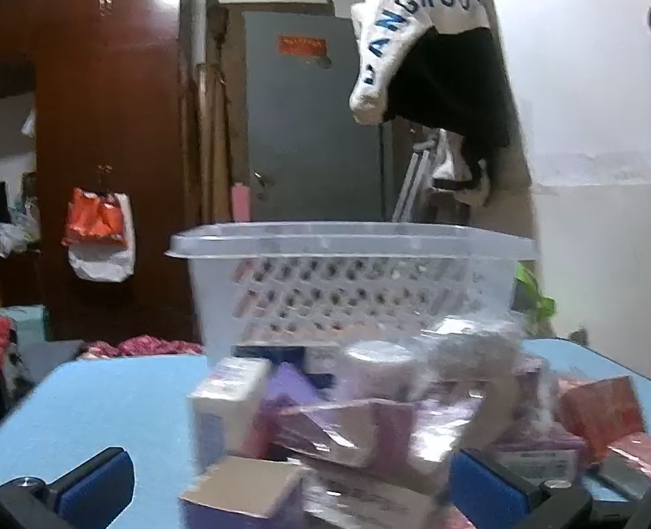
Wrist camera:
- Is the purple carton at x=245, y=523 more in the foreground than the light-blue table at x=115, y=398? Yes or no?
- yes
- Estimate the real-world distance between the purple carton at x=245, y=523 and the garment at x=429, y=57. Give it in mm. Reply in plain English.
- About 1359 millimetres.
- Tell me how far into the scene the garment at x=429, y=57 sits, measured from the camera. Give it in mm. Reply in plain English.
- Roughly 1294 millimetres.
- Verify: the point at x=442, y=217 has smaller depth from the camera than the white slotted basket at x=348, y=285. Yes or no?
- no
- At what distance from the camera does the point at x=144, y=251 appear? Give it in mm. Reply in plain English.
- Roughly 2334 millimetres.
